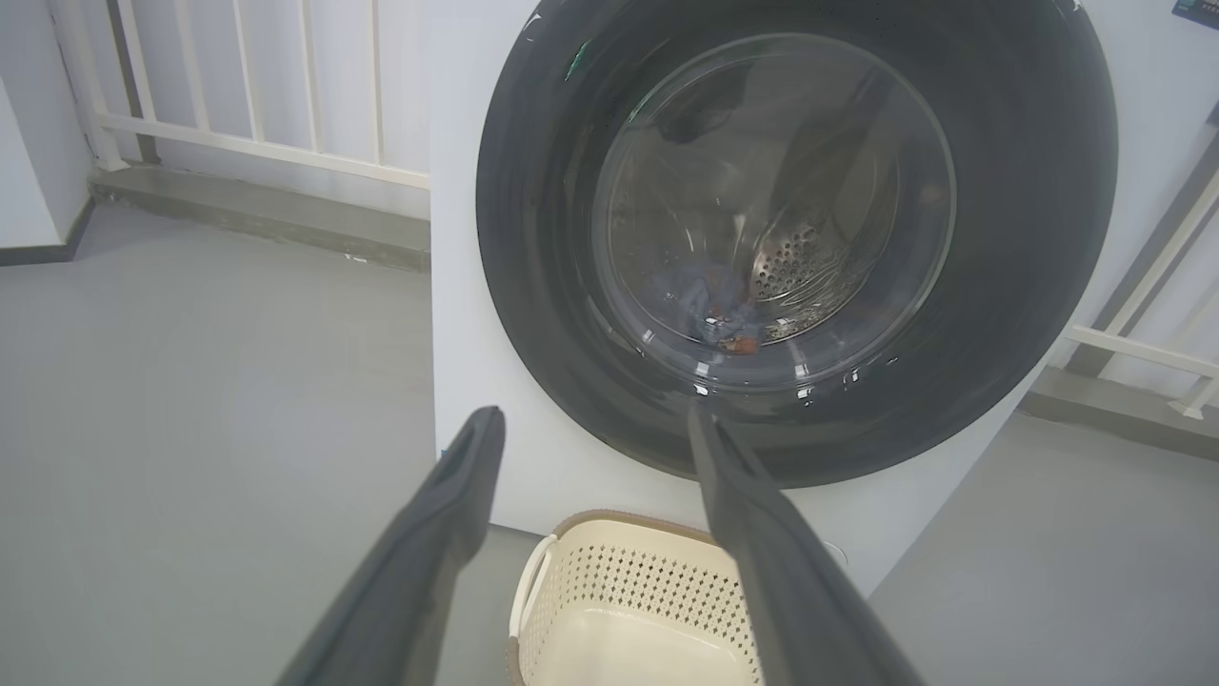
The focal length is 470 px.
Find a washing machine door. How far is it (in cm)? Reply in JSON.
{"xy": [533, 238], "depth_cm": 40.7}
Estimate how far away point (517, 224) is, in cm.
39.3
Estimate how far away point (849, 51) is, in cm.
31.9
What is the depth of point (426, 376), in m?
0.925
